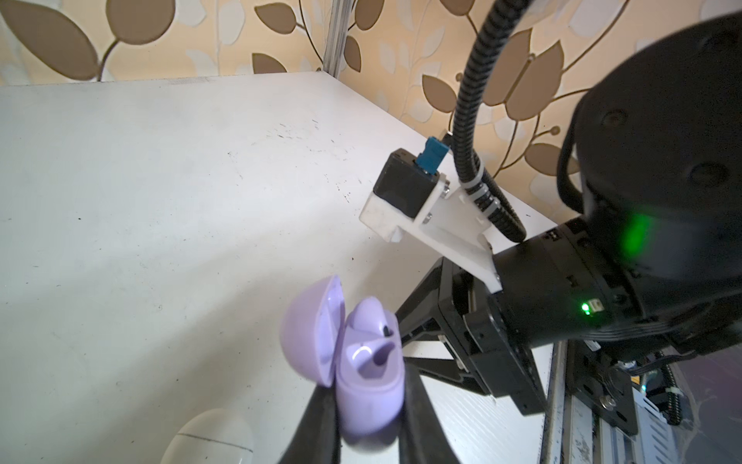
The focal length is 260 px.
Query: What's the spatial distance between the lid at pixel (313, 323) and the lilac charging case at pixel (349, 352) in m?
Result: 0.014
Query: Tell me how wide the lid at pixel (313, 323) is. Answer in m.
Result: 0.020
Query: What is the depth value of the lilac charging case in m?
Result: 0.080
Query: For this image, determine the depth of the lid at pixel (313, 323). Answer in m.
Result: 0.078
